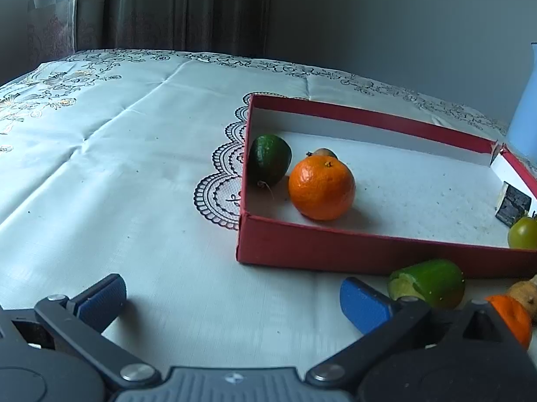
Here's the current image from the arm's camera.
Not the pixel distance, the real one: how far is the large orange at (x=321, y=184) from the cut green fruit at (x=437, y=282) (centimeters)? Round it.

9 centimetres.

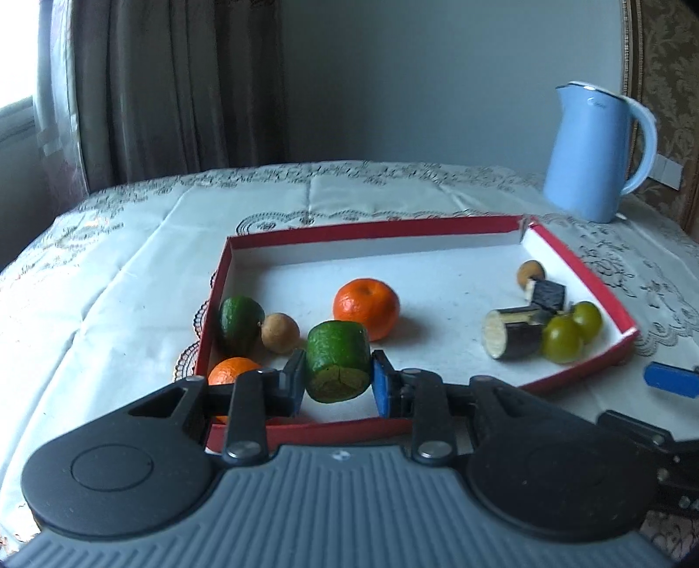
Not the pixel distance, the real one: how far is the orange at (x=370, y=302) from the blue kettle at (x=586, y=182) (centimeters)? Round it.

46 centimetres.

